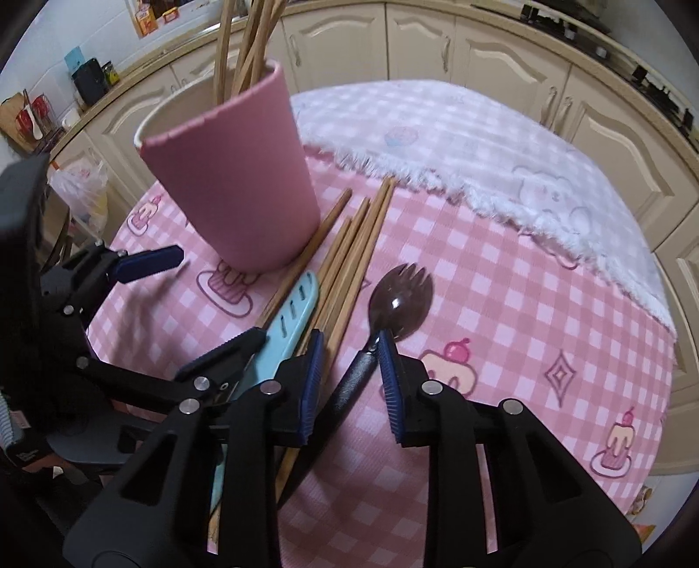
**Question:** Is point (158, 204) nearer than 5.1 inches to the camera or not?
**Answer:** No.

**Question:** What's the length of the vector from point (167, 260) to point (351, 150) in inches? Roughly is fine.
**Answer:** 7

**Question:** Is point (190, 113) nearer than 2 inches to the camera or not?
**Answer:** No.

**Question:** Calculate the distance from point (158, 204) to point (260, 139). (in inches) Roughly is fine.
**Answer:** 8

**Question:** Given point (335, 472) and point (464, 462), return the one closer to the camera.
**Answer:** point (464, 462)

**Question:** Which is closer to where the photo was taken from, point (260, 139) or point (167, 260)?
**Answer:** point (260, 139)

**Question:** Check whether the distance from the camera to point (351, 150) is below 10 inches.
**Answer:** Yes.

